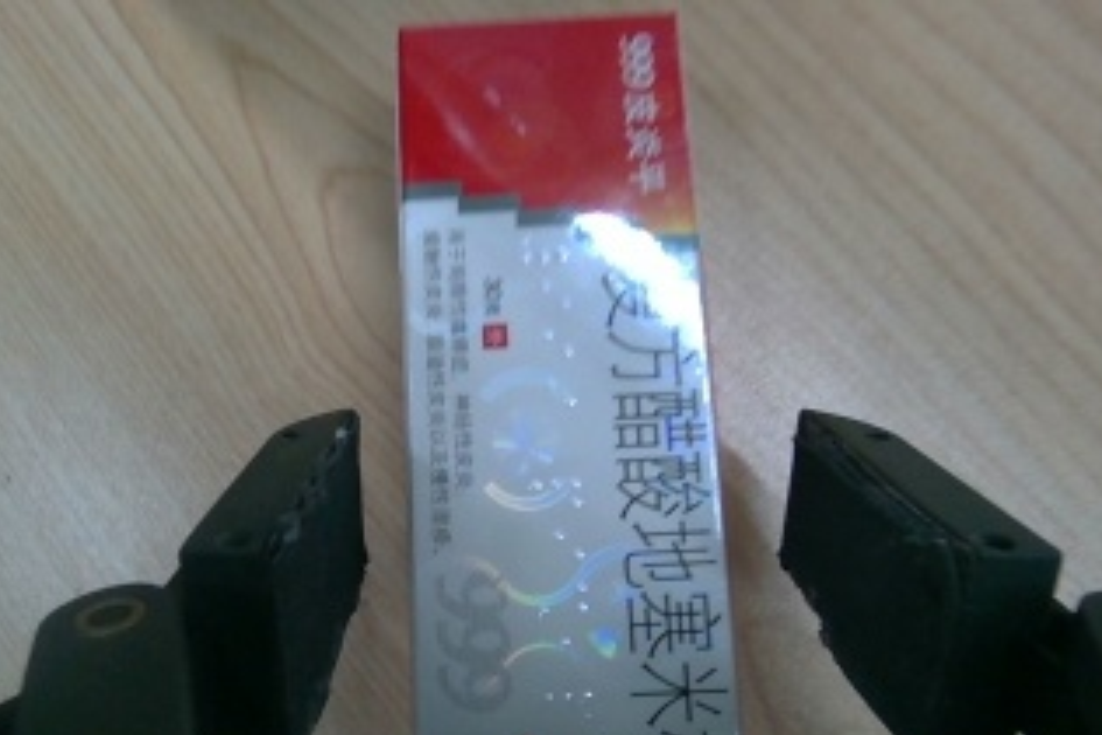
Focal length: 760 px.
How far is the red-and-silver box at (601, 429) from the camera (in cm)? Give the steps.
Real span ≈ 3.9 cm
Edge pixels: (409, 435), (713, 426)
Apparent span = sqrt((713 - 409)^2 + (435 - 426)^2) = 304 px
Depth = focal length * real span / apparent span = 760 * 3.9 / 304 = 9.8 cm
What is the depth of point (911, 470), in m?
0.08
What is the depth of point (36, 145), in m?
0.13
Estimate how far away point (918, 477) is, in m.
0.08
